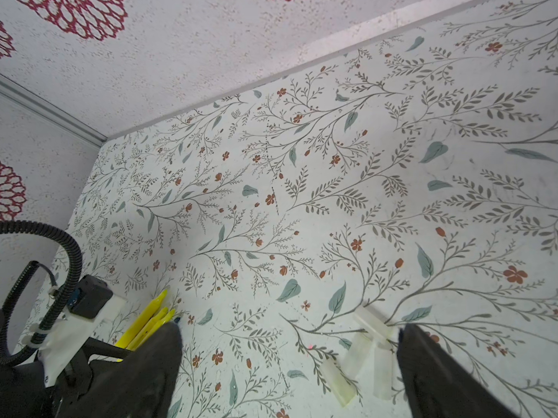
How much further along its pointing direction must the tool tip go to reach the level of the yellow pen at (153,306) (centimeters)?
22

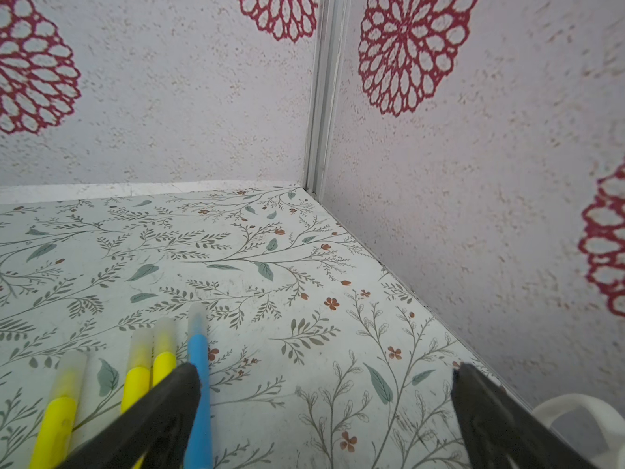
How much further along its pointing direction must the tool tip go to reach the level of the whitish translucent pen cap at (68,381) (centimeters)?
5

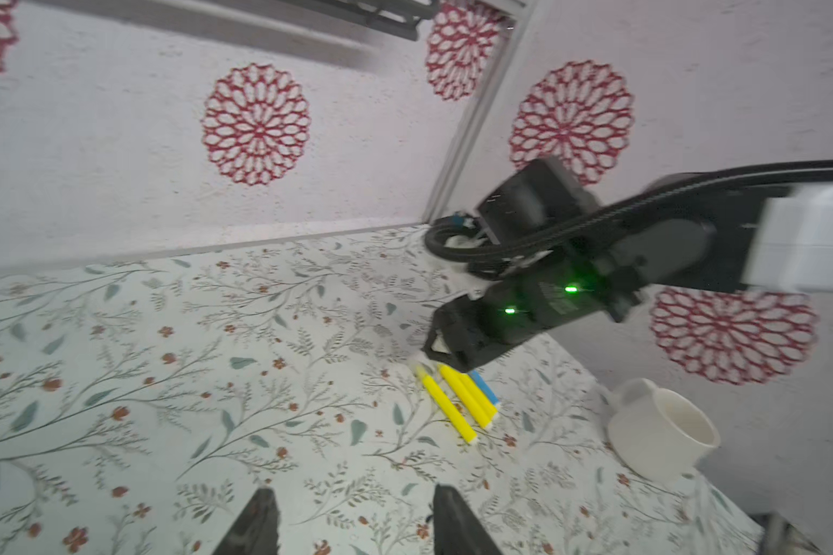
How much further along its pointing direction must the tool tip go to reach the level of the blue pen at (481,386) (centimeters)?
33

